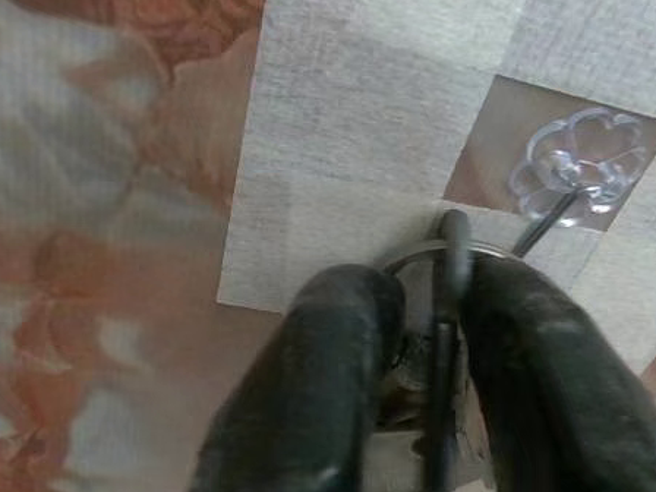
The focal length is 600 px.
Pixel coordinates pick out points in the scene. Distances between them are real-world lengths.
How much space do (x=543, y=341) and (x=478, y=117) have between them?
35mm

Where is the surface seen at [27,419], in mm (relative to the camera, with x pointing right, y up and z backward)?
(-62, -36, -125)

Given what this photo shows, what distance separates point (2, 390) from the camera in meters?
0.119

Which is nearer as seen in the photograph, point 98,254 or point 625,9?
point 625,9

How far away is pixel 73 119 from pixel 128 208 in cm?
1.6

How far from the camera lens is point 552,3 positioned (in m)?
0.078

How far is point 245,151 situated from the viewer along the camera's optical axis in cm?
8.9

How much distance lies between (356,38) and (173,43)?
24 mm

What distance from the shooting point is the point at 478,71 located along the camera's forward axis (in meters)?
0.084

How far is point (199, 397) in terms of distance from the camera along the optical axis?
0.125m

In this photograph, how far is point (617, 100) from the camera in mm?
87

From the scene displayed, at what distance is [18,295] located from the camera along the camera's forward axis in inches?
4.10

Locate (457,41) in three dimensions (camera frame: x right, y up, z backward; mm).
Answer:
(18, 29, -81)

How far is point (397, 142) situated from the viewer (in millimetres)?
90

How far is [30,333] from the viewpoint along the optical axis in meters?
0.110

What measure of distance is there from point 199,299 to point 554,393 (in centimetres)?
6.6

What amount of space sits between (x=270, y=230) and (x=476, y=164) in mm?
35

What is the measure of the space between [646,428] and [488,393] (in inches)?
1.07

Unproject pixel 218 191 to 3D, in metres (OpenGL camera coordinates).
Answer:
(-0.017, 0.009, -0.093)
